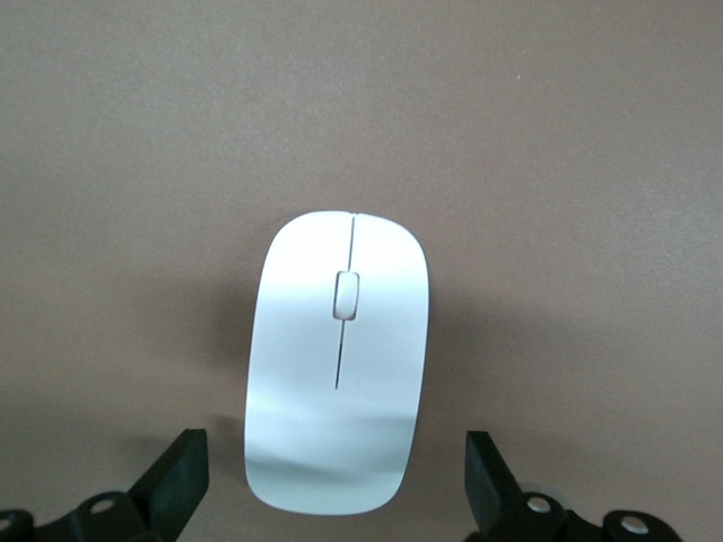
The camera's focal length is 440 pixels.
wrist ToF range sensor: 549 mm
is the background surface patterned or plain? It's plain brownish-grey with a slight sheen and no obvious pattern.
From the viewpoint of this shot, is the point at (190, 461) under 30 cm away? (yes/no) yes
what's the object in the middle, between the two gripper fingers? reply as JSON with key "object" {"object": "computer mouse"}
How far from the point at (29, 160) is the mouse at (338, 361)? 12.6 cm
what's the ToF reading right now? The wrist ToF sensor reads 549 mm.
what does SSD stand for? Solid-state drive
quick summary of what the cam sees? A white computer mouse on a plain brownish-grey surface, with two black gripper fingers at the bottom corners.
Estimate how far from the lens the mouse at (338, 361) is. 14.6 cm
